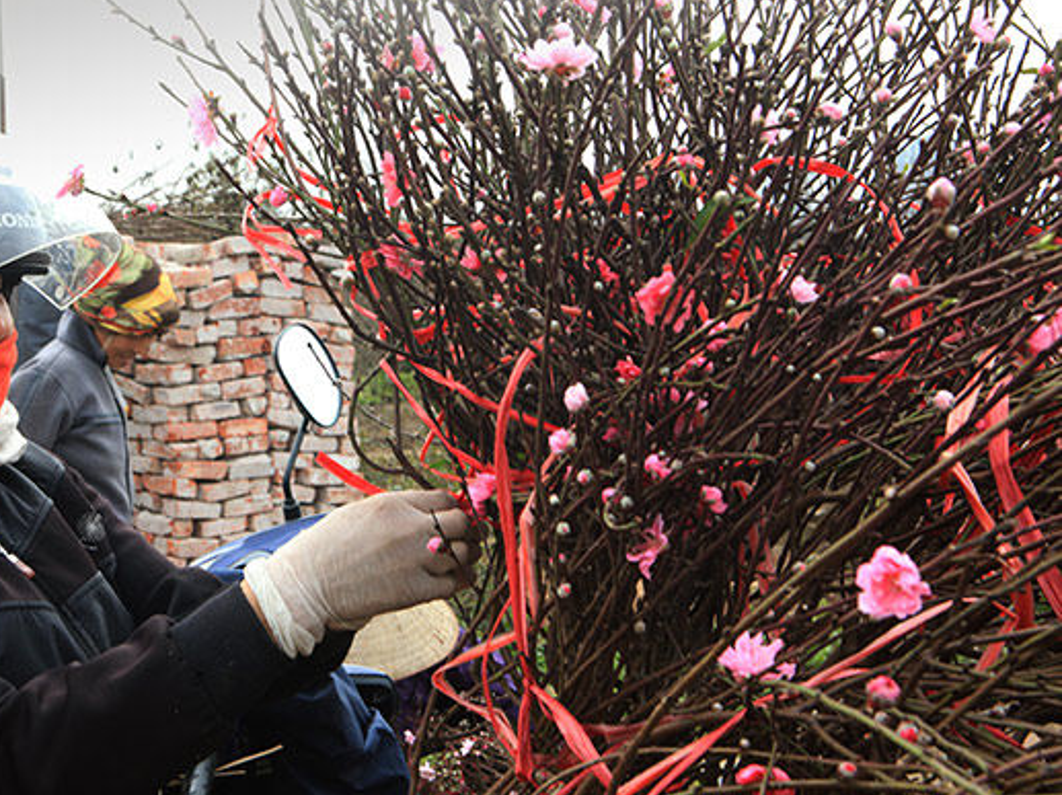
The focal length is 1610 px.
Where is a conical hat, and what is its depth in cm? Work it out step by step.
Location: (405, 639)
Edge pixels: (346, 660), (459, 623)
Apparent span = sqrt((459 - 346)^2 + (660 - 623)^2) = 119 px
Actual span: about 14.5 cm
Depth = focal length * actual span / apparent span = 1610 * 14.5 / 119 = 196.2 cm
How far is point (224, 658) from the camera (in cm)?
124.1
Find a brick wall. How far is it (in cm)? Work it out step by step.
Location: (226, 403)
Edge pixels: (206, 551), (247, 243)
Apparent span = sqrt((247 - 206)^2 + (551 - 243)^2) = 311 px
Actual span: about 88.0 cm
Depth = focal length * actual span / apparent span = 1610 * 88.0 / 311 = 455.6 cm
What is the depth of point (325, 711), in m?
1.469
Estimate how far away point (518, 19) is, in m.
1.166
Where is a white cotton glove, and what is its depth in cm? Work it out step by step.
Location: (364, 565)
Edge pixels: (259, 609), (475, 522)
Apparent span = sqrt((475 - 259)^2 + (609 - 522)^2) = 233 px
Actual span: about 18.4 cm
Depth = focal length * actual span / apparent span = 1610 * 18.4 / 233 = 127.1 cm
